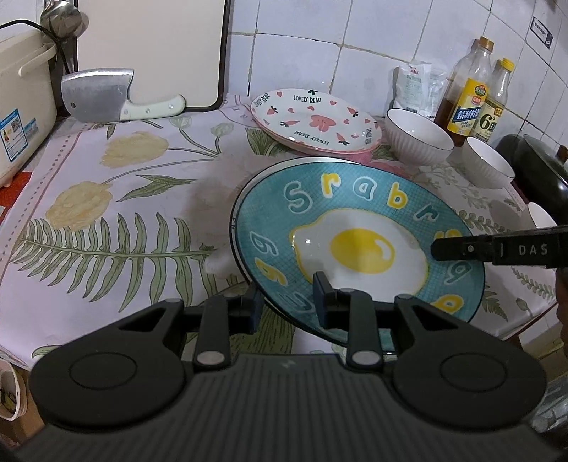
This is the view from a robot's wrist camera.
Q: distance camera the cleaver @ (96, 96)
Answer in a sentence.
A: From the lens, the cleaver @ (96, 96) is about 32.1 centimeters away.
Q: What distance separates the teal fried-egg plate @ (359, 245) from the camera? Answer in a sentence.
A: The teal fried-egg plate @ (359, 245) appears at a camera distance of 20.7 centimeters.
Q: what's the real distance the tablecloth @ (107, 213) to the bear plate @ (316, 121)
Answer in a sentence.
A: The bear plate @ (316, 121) lies at a distance from the tablecloth @ (107, 213) of about 32.8 centimeters.
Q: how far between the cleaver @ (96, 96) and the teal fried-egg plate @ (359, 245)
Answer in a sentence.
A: A straight line from the cleaver @ (96, 96) to the teal fried-egg plate @ (359, 245) would be 45.0 centimeters long.
